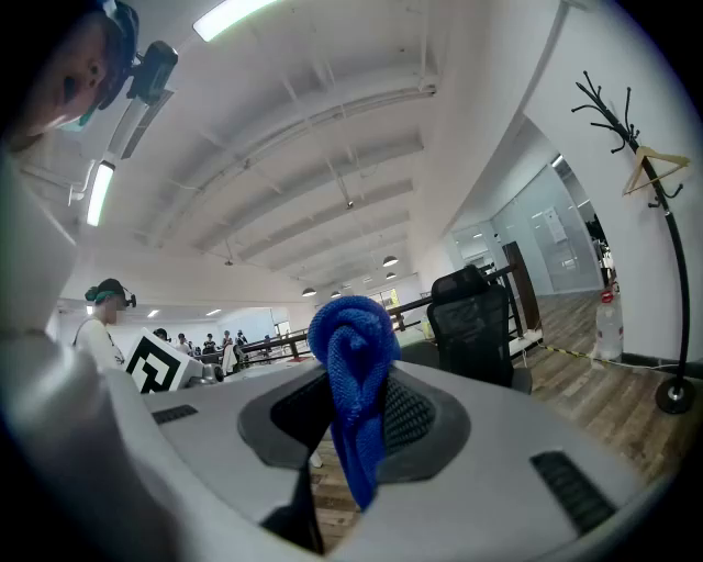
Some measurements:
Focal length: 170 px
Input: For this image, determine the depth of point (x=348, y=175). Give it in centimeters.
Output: I'd say 289.5 cm.
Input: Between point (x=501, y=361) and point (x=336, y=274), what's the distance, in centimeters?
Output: roughly 567.4 cm
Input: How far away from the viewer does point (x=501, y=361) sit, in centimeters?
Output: 66.9 cm, roughly.
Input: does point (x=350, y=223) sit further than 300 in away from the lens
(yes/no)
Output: No
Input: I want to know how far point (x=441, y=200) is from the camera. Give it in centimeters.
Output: 283.9 cm.
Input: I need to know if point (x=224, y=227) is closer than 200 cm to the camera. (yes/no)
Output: No
